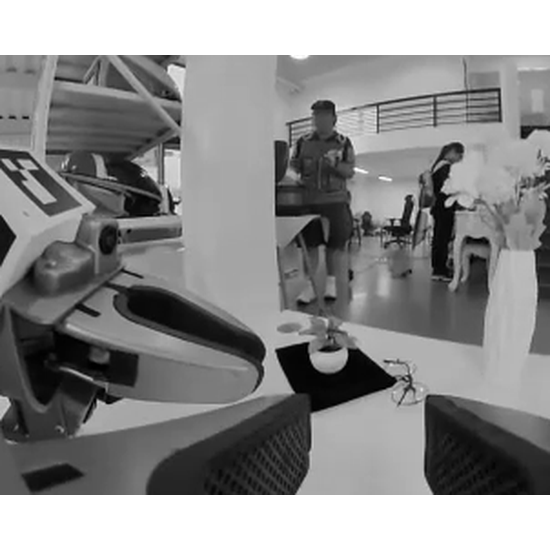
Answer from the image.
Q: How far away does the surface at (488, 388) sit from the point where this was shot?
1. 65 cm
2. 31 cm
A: 2
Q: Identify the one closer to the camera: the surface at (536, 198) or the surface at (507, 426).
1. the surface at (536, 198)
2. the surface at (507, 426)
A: 2
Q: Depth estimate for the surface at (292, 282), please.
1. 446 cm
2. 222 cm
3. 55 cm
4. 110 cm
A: 2
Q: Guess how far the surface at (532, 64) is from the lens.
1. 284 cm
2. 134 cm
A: 1
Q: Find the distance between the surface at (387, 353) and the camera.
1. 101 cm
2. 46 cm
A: 2
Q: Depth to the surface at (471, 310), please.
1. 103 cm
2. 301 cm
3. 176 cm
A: 3
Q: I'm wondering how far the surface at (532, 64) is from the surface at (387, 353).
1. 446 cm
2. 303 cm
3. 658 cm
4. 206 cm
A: 3
